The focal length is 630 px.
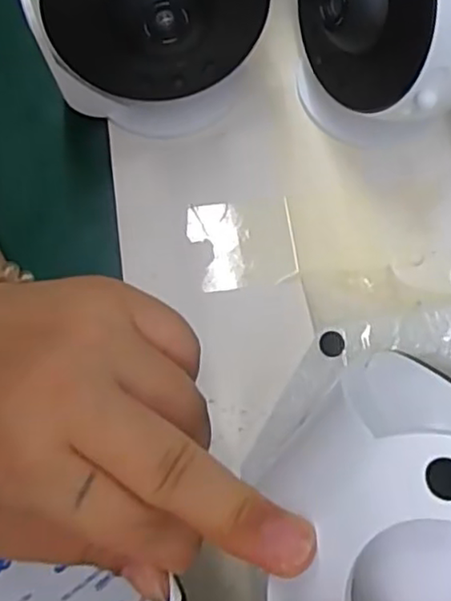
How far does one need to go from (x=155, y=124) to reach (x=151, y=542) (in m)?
0.216

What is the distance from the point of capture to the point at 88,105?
323 millimetres

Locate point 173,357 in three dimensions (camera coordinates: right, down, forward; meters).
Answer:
(-0.015, 0.015, 0.207)

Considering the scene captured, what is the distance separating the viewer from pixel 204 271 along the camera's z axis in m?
0.312

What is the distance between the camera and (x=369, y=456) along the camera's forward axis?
0.550 feet

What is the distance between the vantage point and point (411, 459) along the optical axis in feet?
0.536

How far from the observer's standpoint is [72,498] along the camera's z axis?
0.178 m

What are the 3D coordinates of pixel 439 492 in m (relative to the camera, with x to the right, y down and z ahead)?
(0.053, 0.045, 0.162)

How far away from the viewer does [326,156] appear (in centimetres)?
32.9

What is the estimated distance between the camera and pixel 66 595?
259mm

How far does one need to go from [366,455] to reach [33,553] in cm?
10.3

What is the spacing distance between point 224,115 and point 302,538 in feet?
0.751

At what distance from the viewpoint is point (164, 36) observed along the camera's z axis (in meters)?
0.258

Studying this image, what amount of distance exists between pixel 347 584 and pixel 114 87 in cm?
22.1

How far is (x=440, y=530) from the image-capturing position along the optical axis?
17.7 centimetres

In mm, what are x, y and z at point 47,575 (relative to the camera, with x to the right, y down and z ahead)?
(-63, 96, 264)
